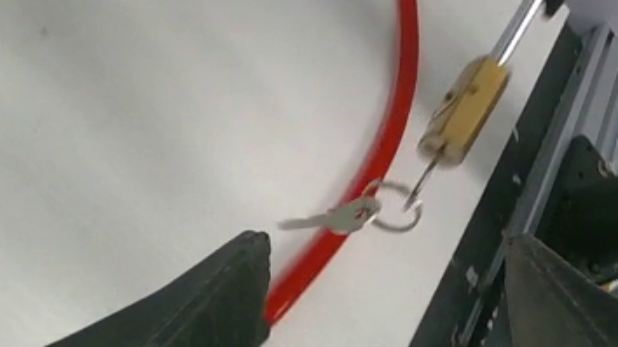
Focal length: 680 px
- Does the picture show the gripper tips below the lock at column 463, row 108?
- yes
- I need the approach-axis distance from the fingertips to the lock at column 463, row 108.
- 1.6 inches
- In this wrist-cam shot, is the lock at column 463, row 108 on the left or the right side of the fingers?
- right
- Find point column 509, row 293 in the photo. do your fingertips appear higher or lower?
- higher
